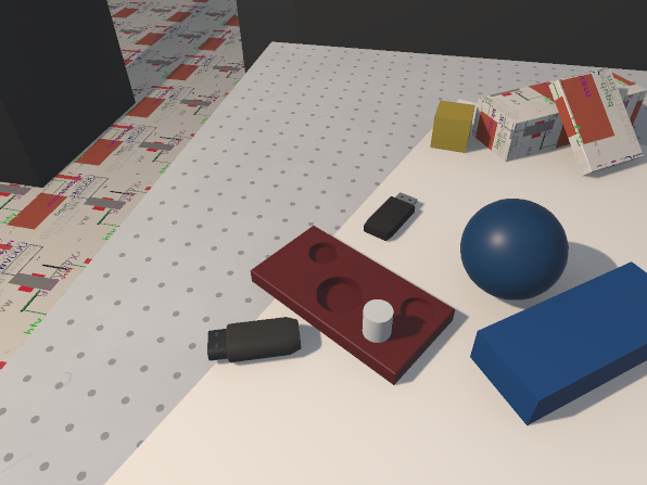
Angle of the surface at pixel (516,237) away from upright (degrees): 54
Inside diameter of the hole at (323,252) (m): 0.019
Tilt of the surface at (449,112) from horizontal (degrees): 0
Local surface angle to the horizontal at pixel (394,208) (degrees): 0
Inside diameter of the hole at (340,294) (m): 0.027
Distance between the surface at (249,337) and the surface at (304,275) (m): 0.054
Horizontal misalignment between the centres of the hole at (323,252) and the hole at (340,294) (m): 0.035
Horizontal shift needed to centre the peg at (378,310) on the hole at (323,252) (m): 0.066
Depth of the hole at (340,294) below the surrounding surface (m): 0.006
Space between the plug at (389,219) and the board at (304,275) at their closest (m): 0.025
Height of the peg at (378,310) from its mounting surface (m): 0.016
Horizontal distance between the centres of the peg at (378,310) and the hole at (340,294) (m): 0.032
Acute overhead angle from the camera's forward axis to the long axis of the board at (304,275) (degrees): 47
